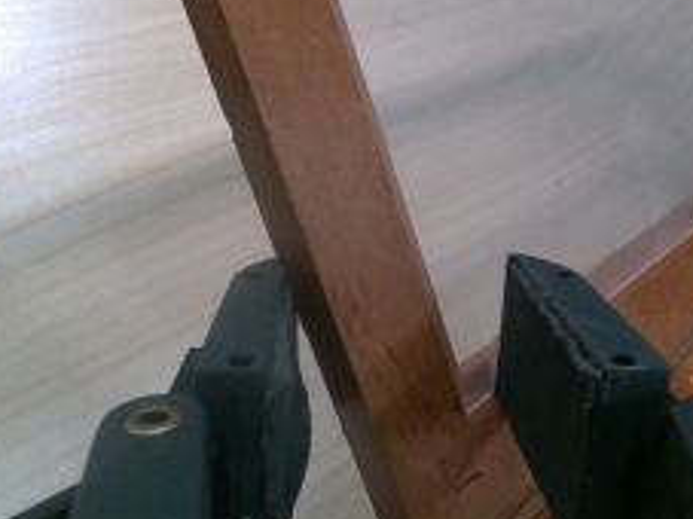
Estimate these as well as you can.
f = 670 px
As far as I can tell, the spot at (105, 337) is 16cm from the camera.
The spot at (53, 377) lies at roughly 15cm from the camera.
The image puts the spot at (660, 471) at a depth of 7cm.
In this image, the spot at (169, 315) is behind the spot at (349, 80) by roughly 8cm.
In the real scene, the spot at (169, 315) and the spot at (660, 471) are separated by 13cm, point to point.
